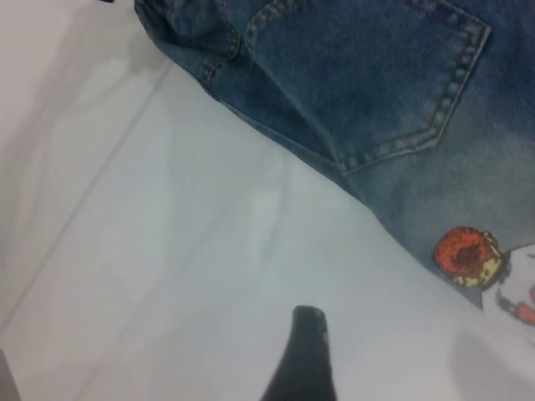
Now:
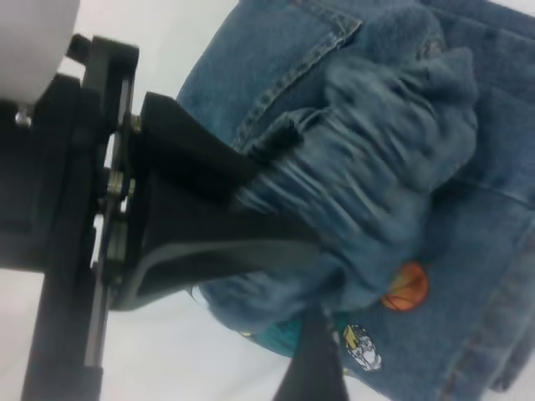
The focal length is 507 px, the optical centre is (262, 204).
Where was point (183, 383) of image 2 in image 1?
out of view
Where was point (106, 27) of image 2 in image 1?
out of view
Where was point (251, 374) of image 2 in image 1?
out of view
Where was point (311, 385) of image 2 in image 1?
on the gripper
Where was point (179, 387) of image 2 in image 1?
out of view
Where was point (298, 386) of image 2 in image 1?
on the gripper
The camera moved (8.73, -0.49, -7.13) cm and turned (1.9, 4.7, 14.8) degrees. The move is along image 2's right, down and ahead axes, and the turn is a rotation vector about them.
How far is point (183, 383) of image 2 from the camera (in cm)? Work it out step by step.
Match in image 1: out of view, so can't triangulate
Estimated depth: about 37.1 cm
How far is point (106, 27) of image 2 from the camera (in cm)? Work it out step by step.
Match in image 1: out of view, so can't triangulate
Estimated depth: about 47.9 cm
